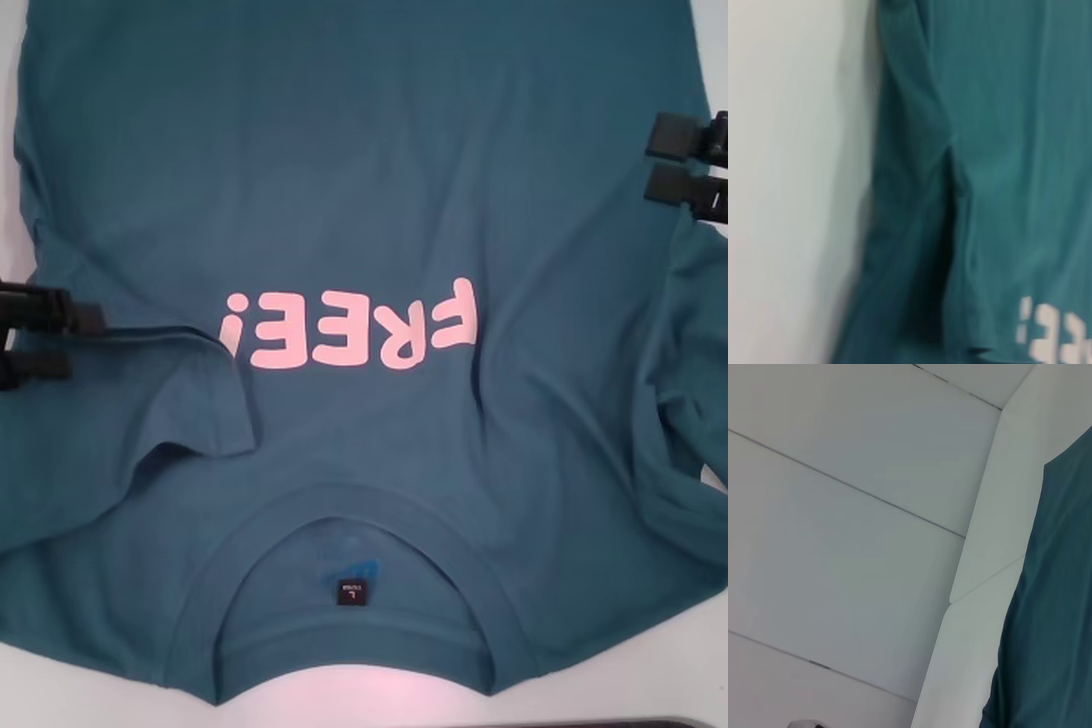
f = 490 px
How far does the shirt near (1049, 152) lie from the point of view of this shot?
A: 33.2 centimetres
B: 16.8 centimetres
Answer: A
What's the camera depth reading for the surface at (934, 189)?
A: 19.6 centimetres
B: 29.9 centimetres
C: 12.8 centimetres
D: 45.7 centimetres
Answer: A
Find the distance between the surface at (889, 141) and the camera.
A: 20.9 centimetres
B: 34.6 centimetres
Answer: A
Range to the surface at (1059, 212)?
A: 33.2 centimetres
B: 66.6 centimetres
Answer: A
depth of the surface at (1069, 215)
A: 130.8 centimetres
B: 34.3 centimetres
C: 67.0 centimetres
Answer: B
